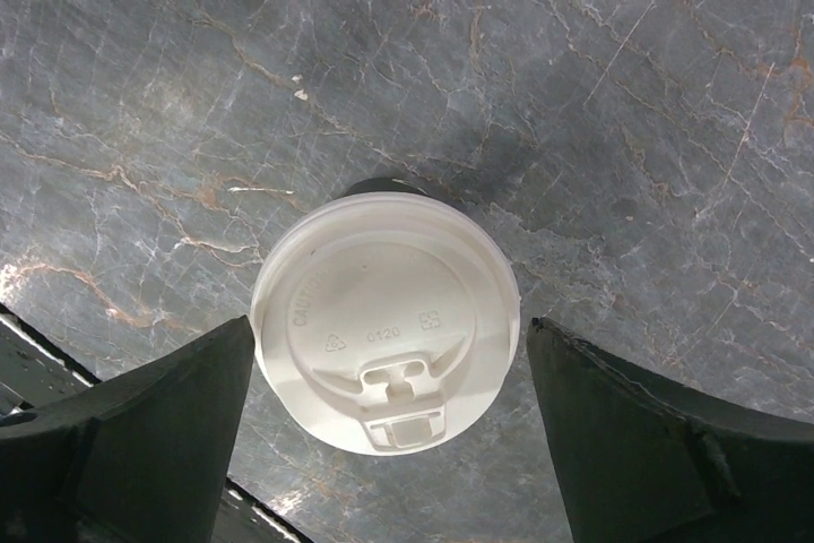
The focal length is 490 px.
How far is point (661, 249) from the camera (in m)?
0.274
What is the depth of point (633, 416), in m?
0.084
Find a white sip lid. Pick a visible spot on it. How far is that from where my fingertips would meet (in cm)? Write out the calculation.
Where the fingertips would meet: at (389, 328), depth ≈ 15.0 cm
White sip lid: at (384, 306), depth ≈ 15.3 cm
Forward = object depth - fingertip depth = 15.3 - 15.0 = 0.3 cm
Right of the fingertips ≈ -0.1 cm
Down from the fingertips ≈ -0.6 cm
Total distance = √(forward² + right² + down²) = √(0.3² + (-0.1)² + (-0.6)²) = 0.7 cm
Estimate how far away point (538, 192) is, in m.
0.261
